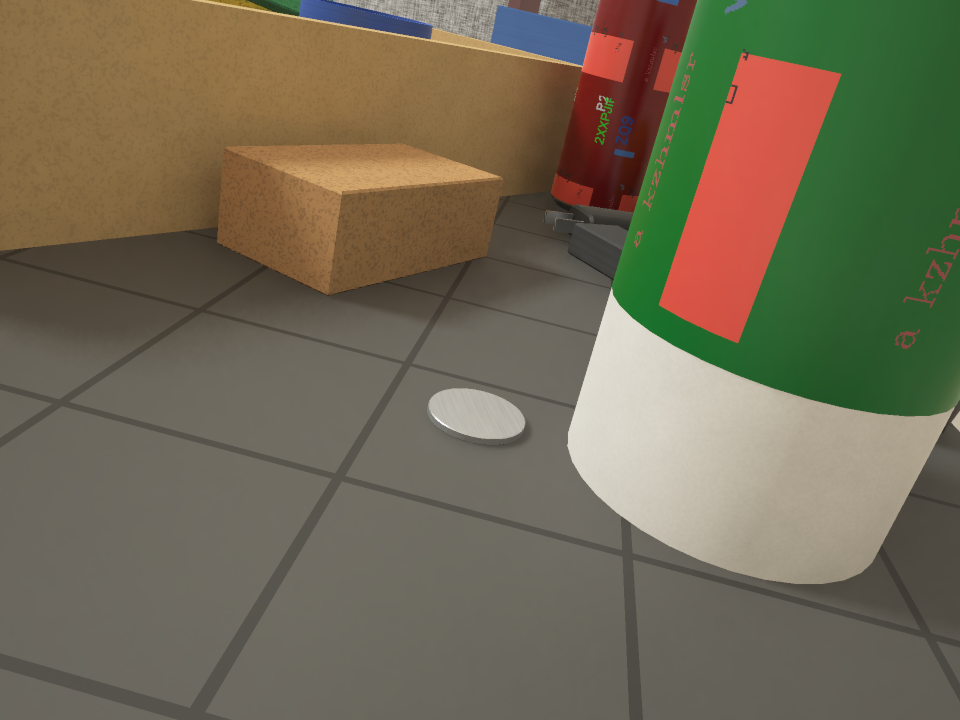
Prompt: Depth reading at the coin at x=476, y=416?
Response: 185 mm

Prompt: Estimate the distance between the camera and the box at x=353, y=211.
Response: 234 mm

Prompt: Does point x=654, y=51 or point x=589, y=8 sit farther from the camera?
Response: Point x=589, y=8

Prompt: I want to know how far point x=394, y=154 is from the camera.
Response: 298 mm

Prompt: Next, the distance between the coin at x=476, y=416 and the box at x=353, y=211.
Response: 86 mm

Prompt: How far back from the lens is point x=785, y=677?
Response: 129 mm

